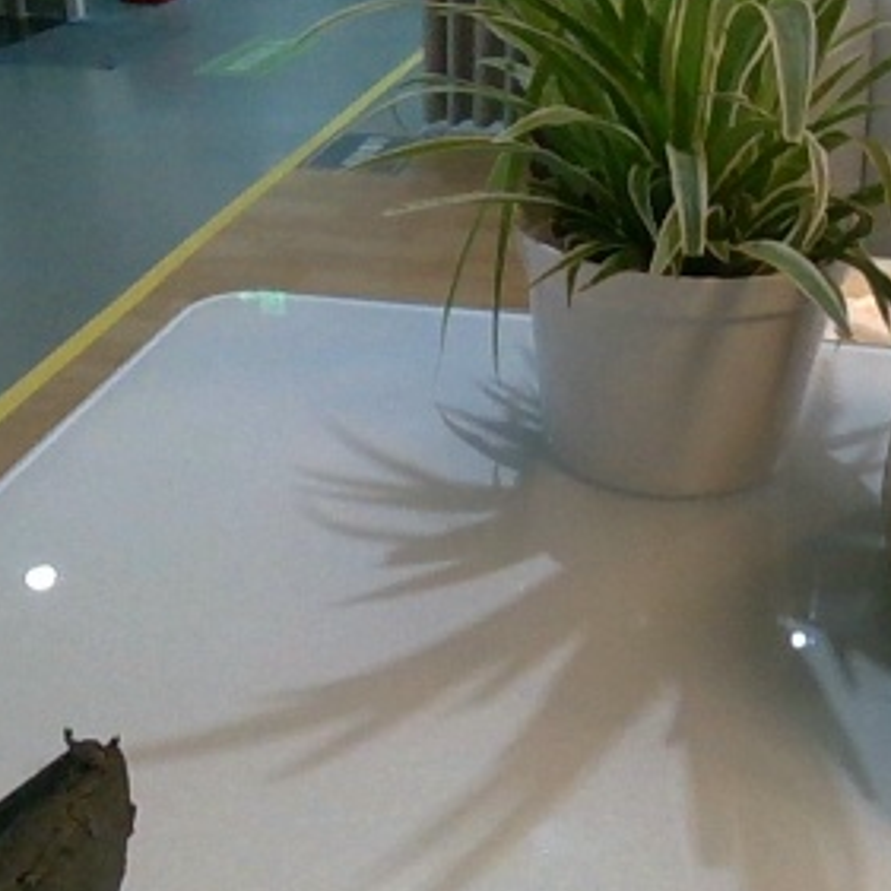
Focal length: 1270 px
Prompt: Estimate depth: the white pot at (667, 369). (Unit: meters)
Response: About 0.630 m from the camera.

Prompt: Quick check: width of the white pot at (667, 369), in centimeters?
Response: That'd be about 14.0 cm.

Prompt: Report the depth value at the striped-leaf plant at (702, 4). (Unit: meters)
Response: It's about 0.540 m away.

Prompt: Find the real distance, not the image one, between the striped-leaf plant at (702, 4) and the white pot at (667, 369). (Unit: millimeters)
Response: Roughly 171 mm in a straight line.

